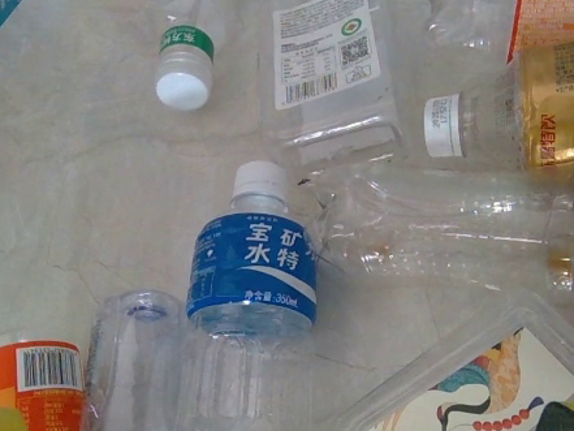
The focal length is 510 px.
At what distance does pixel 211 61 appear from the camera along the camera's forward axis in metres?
0.381

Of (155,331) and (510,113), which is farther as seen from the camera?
(155,331)

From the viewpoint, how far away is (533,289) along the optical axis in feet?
0.789

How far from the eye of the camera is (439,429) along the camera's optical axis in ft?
0.568

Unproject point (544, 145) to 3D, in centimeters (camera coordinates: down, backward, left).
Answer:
(-3.0, -22.2, -11.0)

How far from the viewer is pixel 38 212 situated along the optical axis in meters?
0.412

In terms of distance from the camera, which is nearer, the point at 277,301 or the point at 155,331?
the point at 277,301

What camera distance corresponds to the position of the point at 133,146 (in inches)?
15.98

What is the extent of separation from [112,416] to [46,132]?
316 mm

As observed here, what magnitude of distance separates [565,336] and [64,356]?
0.246 m

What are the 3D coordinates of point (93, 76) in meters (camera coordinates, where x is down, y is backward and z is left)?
(-0.130, -0.480, 0.182)

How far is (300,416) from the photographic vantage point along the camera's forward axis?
9.31 inches

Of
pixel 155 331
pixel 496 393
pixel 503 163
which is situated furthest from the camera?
pixel 155 331

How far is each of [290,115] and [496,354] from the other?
16.3 centimetres

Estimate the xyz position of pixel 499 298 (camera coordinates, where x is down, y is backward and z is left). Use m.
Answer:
(0.040, -0.244, -0.101)

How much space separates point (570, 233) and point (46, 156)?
41.1cm

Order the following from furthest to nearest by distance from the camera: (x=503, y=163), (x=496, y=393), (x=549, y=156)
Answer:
(x=503, y=163), (x=549, y=156), (x=496, y=393)

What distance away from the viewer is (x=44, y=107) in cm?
48.7

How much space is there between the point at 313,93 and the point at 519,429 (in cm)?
19.2

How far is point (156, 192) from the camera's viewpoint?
37.0 cm

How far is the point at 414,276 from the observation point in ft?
0.794

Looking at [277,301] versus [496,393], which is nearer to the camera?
[496,393]

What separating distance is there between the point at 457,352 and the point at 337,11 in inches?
8.47
